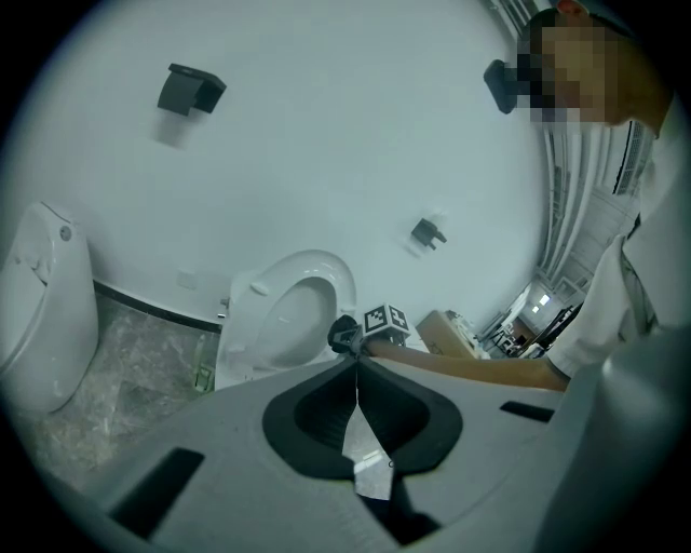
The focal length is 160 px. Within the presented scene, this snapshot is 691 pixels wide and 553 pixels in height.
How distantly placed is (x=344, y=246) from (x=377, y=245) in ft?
0.558

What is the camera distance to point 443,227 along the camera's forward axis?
0.827 m

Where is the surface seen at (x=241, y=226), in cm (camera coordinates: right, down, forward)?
(-41.6, -19.1, 53.6)

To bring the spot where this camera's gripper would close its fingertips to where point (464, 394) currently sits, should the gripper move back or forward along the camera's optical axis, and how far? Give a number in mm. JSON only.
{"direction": "back", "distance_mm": 56}

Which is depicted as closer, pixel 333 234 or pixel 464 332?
pixel 333 234

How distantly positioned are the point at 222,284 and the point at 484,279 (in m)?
2.209

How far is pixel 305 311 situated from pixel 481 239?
53.56 inches

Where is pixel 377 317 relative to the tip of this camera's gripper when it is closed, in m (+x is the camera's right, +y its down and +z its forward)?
(0.047, 0.032, 0.227)

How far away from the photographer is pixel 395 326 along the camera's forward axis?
0.310 meters

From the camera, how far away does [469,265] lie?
1214 millimetres

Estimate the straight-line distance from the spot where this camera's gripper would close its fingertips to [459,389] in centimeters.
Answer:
6.6

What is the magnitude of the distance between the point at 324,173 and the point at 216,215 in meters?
0.427

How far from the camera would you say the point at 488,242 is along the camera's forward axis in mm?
1131

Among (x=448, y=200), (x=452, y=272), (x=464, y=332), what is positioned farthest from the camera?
(x=464, y=332)

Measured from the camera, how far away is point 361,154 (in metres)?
0.528

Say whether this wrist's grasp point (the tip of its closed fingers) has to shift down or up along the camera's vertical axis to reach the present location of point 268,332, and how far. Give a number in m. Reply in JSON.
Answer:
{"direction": "down", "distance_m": 0.108}

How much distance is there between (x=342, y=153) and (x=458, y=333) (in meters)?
1.630

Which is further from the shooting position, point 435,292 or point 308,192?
point 435,292

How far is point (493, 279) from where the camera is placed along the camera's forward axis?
63.73 inches

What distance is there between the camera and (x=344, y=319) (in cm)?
43.4

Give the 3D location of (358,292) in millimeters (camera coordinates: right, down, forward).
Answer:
(46, 92, 960)

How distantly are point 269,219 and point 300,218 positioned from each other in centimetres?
12.0

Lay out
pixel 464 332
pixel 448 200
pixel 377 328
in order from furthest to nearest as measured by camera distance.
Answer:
1. pixel 464 332
2. pixel 448 200
3. pixel 377 328

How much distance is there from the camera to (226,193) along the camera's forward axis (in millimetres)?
452

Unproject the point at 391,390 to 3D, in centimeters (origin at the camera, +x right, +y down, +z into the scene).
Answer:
(2.0, 5.8, 7.2)

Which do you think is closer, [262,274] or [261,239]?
[262,274]

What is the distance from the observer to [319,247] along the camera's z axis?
0.707 meters
